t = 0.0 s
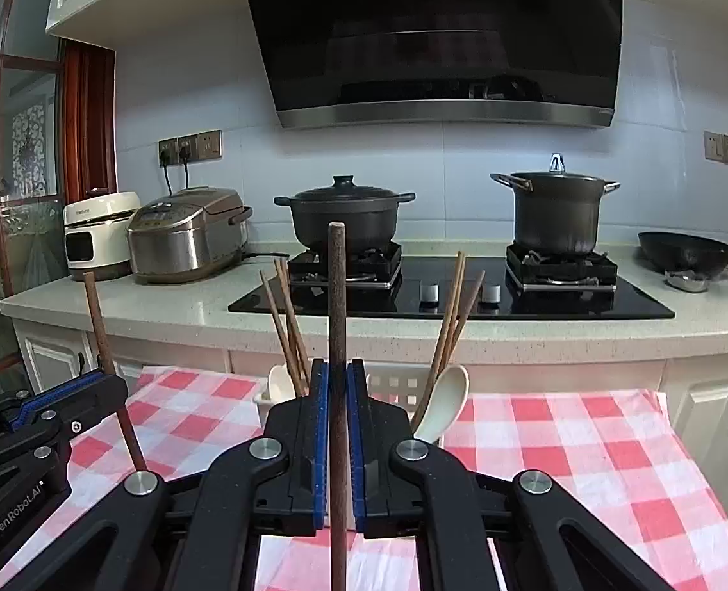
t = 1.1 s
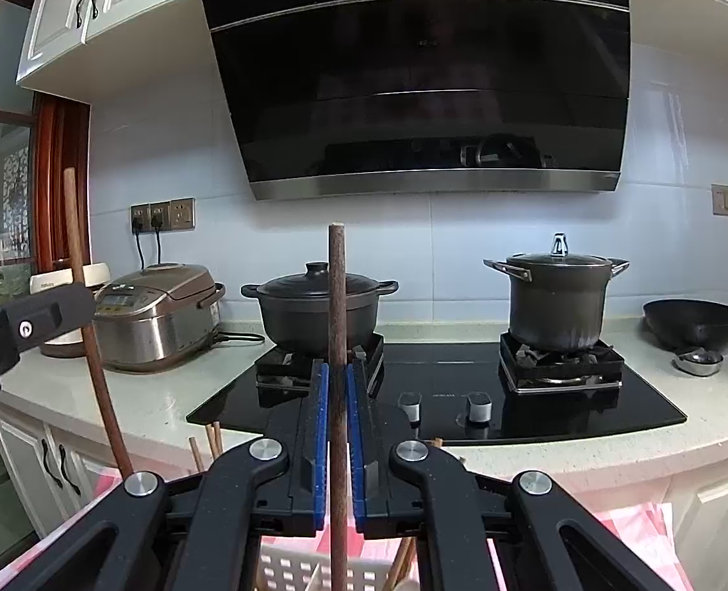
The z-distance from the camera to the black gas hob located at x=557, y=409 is 557 mm.
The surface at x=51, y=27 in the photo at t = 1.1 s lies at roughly 666 mm from the camera.
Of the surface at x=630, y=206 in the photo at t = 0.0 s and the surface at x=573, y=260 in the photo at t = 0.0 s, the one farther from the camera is the surface at x=630, y=206 in the photo at t = 0.0 s.
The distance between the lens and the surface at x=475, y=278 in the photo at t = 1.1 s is 980 mm.
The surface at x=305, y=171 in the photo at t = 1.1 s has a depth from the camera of 877 mm.
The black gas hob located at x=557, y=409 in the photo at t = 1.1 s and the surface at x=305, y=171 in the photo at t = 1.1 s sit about 719 mm from each other.
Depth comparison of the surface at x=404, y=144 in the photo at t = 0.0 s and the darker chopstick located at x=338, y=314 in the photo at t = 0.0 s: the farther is the surface at x=404, y=144 in the photo at t = 0.0 s.
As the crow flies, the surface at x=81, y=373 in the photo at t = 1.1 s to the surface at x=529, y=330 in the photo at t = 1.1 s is 959 mm.
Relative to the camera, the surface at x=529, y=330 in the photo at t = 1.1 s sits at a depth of 658 mm.
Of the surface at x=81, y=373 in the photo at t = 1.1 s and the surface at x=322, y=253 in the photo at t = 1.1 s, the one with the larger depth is the surface at x=322, y=253 in the photo at t = 1.1 s.
